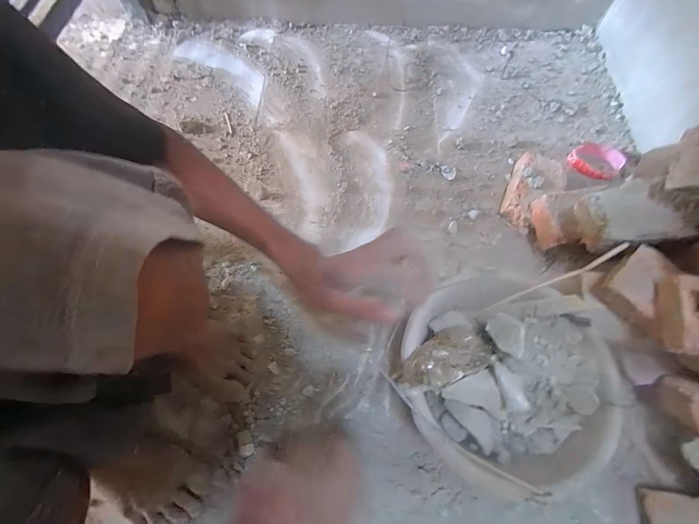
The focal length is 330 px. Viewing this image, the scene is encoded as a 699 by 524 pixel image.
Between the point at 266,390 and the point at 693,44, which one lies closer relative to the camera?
the point at 266,390

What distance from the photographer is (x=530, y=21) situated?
0.84 meters

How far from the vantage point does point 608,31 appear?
2.682 ft

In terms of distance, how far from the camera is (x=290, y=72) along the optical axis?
83.5cm

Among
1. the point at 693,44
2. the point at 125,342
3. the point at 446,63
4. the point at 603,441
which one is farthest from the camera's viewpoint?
the point at 446,63

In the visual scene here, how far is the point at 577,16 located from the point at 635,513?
1.03 m

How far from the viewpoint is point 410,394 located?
14.37 inches

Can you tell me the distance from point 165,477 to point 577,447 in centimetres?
52.5

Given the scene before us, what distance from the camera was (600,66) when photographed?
0.80 m

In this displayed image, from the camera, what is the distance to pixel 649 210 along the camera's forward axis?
1.444 ft

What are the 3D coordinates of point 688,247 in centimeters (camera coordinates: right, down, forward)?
(43.9, -1.9, 43.1)

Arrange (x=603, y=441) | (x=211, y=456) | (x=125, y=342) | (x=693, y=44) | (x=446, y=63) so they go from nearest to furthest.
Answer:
(x=125, y=342) → (x=603, y=441) → (x=211, y=456) → (x=693, y=44) → (x=446, y=63)

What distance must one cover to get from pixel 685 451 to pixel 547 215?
0.35m

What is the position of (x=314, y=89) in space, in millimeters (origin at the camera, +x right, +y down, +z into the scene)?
(-86, -417, 805)

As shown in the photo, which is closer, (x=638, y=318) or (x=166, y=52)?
(x=638, y=318)

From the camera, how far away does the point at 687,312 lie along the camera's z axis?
0.36 metres

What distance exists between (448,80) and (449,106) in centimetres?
8.9

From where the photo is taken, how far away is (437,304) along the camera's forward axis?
17.23 inches

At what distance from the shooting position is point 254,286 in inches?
23.22

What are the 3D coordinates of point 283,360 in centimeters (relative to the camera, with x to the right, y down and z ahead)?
(-10.6, 15.9, 53.5)

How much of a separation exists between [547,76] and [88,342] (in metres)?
1.01

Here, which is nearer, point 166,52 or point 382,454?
point 382,454

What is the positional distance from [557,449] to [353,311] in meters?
0.32
